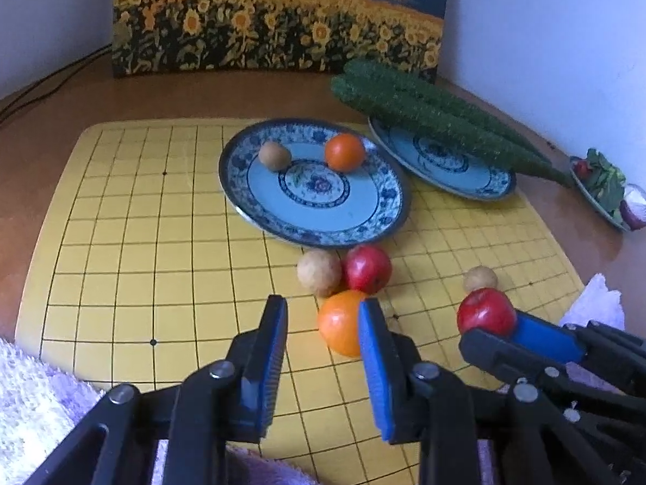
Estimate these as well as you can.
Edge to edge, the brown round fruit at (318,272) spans 0.025 m.
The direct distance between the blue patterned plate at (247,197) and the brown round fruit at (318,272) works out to 0.082 m.
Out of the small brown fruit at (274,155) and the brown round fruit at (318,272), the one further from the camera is the small brown fruit.
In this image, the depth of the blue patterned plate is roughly 0.228 m.
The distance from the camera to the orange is 0.255 m.
